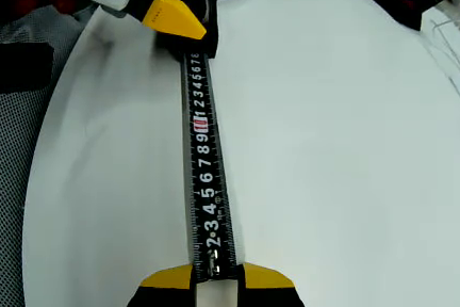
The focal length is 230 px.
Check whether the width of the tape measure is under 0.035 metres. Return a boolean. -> True
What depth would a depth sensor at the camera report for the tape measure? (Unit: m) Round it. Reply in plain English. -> Measured from the camera, the tape measure is 0.11 metres away.
